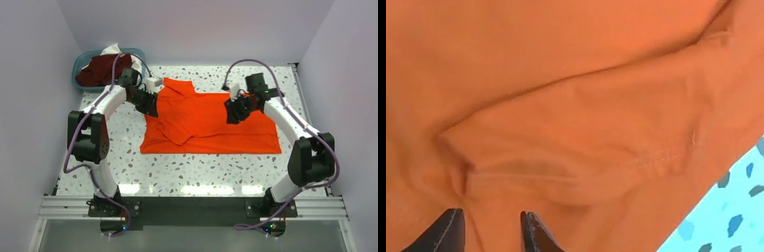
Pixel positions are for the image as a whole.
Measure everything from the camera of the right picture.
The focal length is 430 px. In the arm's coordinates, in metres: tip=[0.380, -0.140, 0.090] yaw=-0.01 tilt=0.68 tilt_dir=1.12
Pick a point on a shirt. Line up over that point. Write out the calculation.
Shirt: pixel (487, 47)
Going straight down, the gripper lands at: (447, 162)
Gap right in the picture ≈ 0.022 m
Gap up in the picture ≈ 0.058 m
Picture right, in the arm's axes = (cos(yaw), sin(yaw)) = (cos(-0.01), sin(-0.01)) = (1.000, -0.010)
Picture up, in the arm's axes = (-sin(yaw), cos(yaw)) = (0.010, 1.000)
Move = gap right · picture right + gap up · picture up = 0.022 · (1.000, -0.010) + 0.058 · (0.010, 1.000) = (0.023, 0.058) m
New position = tip + move = (0.380, -0.140) + (0.023, 0.058) = (0.403, -0.082) m
Distance to move = √(0.023² + 0.058²) = 0.062 m
Lined up to begin with (within 0.02 m)? 0.062 ≥ 0.02, so no
